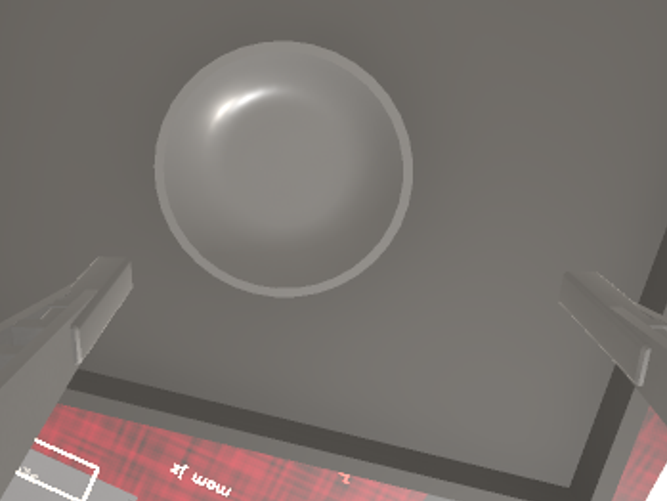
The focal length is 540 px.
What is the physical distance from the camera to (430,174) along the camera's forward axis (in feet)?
0.604

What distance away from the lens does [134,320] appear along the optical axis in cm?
19.9

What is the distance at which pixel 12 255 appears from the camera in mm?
191

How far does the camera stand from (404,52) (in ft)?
0.562

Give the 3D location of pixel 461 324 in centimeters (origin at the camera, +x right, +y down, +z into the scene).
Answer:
(4.5, 2.5, 20.1)

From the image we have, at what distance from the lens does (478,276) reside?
7.70 inches

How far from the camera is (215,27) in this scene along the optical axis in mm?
167

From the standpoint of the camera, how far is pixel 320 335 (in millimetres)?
202

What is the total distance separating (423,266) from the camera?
194mm
